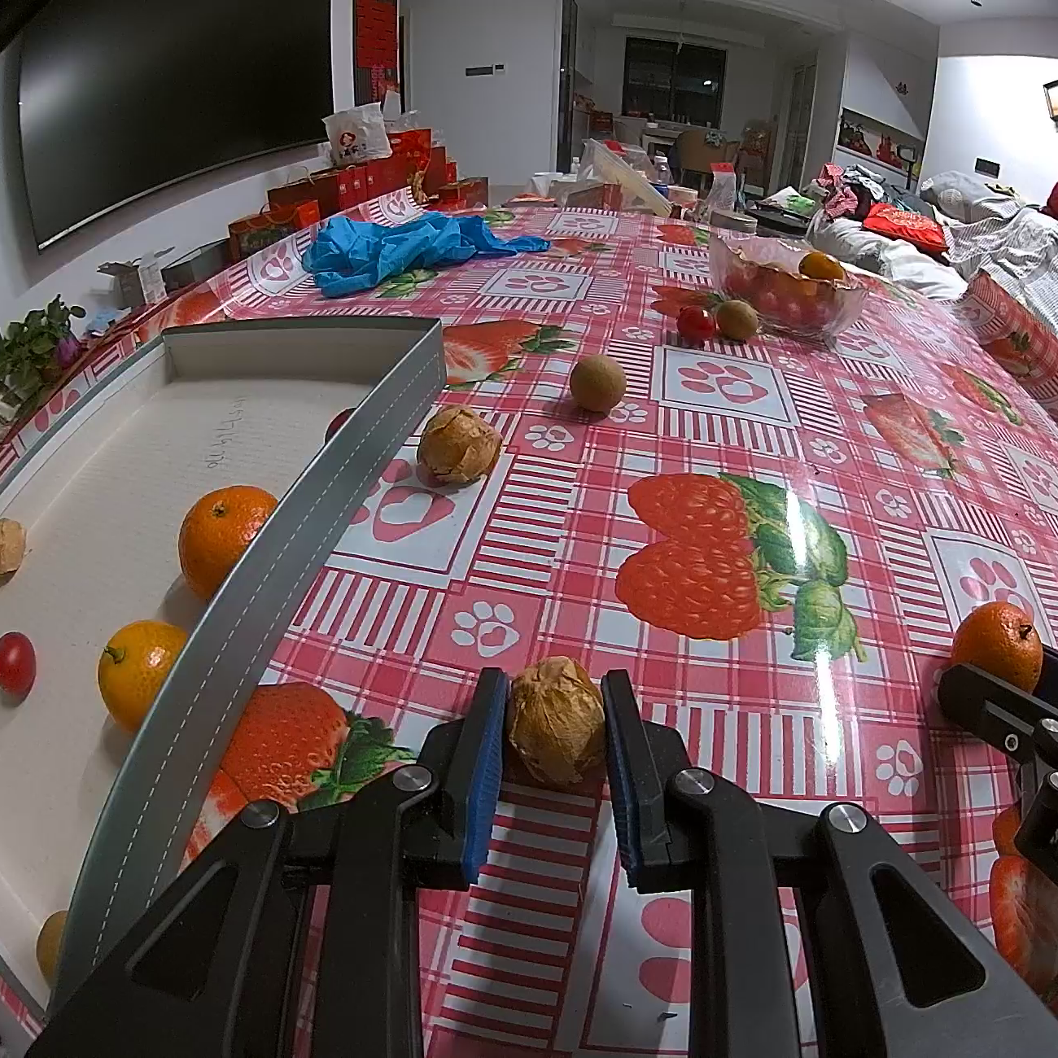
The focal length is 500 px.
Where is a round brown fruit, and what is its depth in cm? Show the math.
Position in the image: (598, 383)
Endpoints: (570, 374), (624, 392)
Span in pixels = sqrt((624 - 570)**2 + (392 - 374)**2) = 57 px
Actual span ~ 2.4 cm
Depth = focal length * actual span / span in pixels = 500 * 2.4 / 57 = 21.1 cm
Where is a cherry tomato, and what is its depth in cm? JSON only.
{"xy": [697, 325], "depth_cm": 26.7}
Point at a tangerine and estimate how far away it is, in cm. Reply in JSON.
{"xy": [223, 523], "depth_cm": 12.1}
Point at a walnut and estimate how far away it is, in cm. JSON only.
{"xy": [557, 710], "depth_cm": 10.6}
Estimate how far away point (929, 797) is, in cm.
10.5
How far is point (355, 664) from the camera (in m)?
0.134
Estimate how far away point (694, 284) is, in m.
0.361
